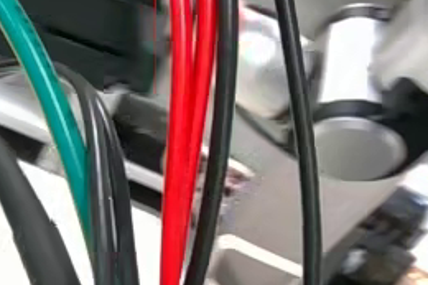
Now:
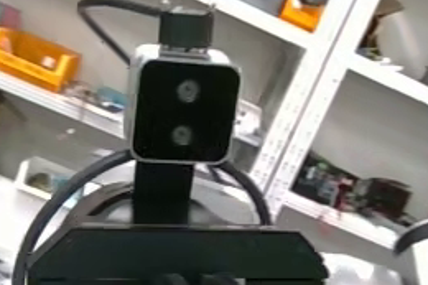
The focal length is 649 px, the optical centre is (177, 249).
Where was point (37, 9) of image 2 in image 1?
out of view
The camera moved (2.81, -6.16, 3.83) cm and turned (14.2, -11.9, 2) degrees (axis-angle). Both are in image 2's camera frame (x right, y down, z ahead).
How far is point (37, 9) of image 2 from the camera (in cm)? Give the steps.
Same point in image 1: out of view, so can't triangulate
Depth ≈ 255.6 cm
